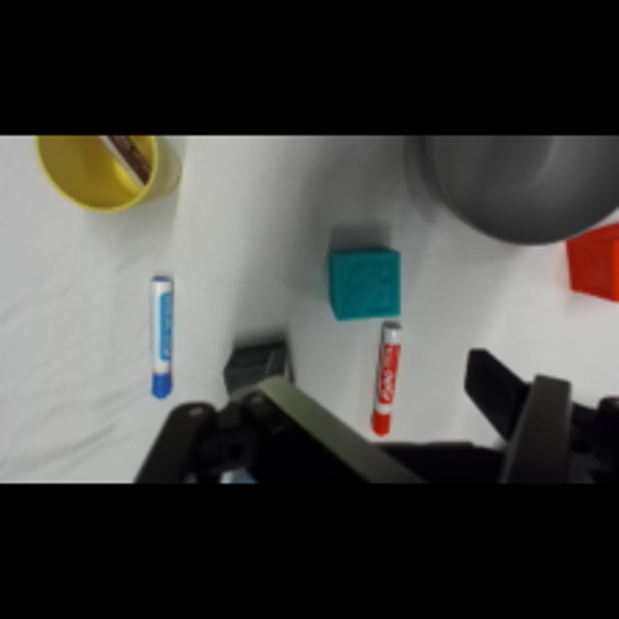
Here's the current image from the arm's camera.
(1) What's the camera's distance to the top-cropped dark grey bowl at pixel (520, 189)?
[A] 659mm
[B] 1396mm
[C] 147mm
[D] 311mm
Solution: D
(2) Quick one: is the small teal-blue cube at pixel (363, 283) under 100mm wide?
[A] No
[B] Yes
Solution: B
